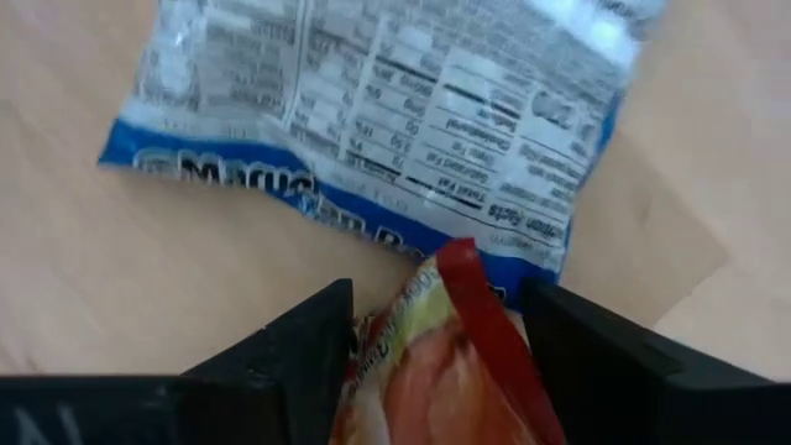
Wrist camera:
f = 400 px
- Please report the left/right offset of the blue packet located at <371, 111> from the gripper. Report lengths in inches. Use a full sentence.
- Laterally, the blue packet located at <371, 111> lies away from the gripper tips by 0.6 inches left.
